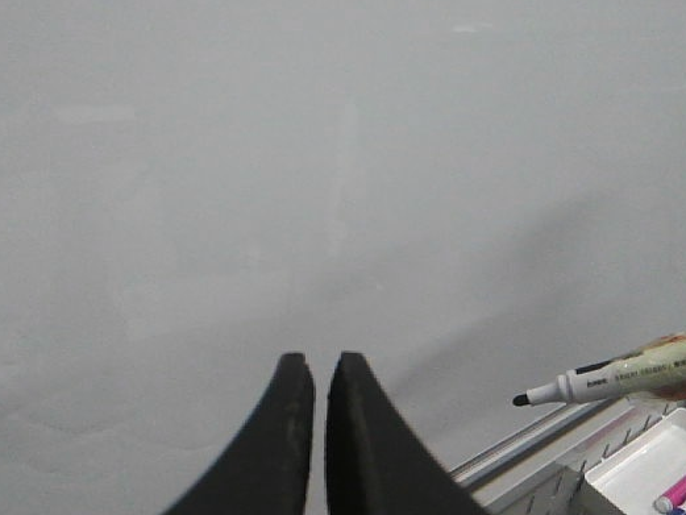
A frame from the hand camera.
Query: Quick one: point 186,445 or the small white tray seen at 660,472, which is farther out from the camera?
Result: small white tray seen at 660,472
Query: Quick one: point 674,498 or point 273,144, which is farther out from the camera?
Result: point 674,498
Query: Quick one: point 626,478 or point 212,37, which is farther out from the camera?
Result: point 626,478
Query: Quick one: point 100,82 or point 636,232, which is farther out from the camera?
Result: point 636,232
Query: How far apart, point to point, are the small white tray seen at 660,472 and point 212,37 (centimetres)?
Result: 64.4
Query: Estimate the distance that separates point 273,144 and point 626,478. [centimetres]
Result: 57.1
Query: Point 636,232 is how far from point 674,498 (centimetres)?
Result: 31.0
